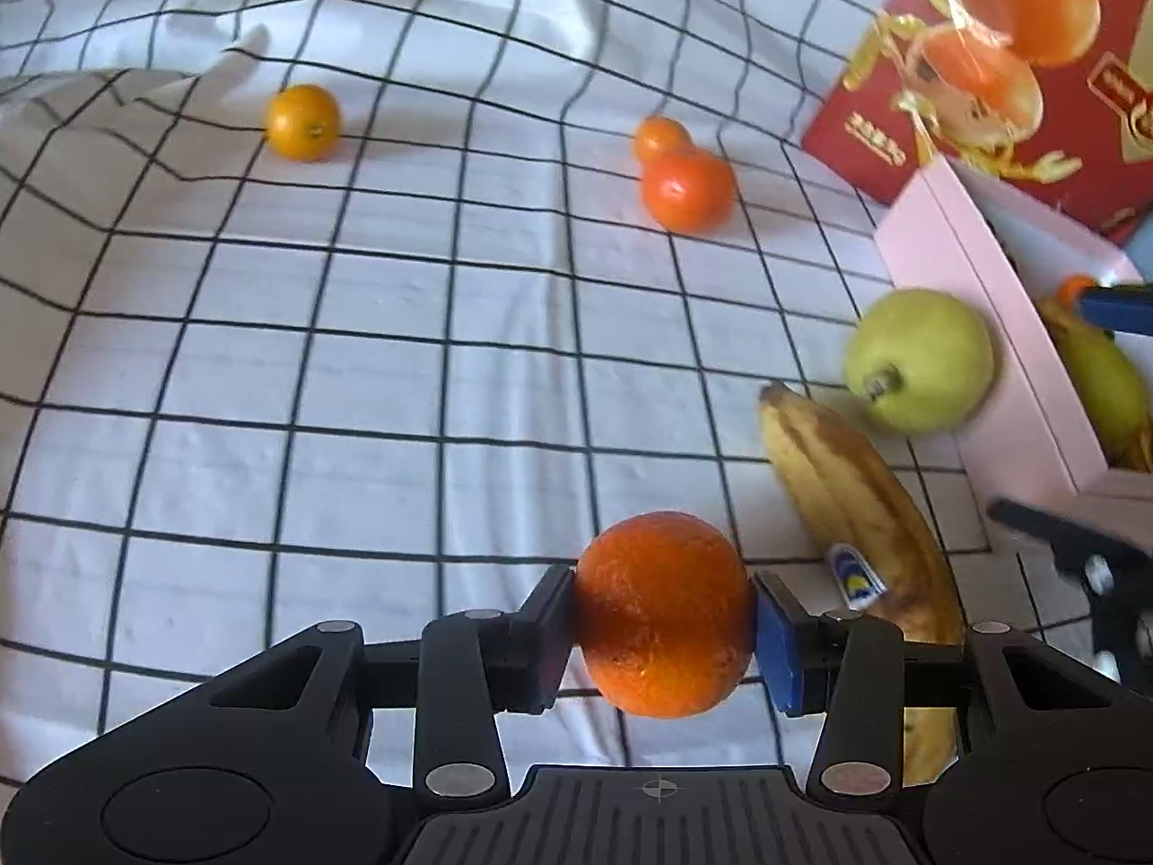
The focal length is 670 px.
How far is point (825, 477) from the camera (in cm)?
20.8
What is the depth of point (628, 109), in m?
0.323
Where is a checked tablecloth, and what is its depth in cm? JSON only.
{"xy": [386, 369], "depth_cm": 20.3}
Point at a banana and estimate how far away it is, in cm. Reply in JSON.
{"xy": [870, 530], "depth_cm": 19.9}
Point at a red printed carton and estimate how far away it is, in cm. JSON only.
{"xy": [1104, 10], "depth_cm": 25.5}
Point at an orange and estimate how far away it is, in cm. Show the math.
Position in the image: (663, 613)
Edge pixels: (663, 510), (667, 719)
Span in the image = sqrt((667 - 663)^2 + (719 - 510)^2) = 209 px
Actual span ≈ 4.5 cm
Depth = focal length * actual span / span in the image = 670 * 4.5 / 209 = 14.4 cm
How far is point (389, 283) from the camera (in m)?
0.223
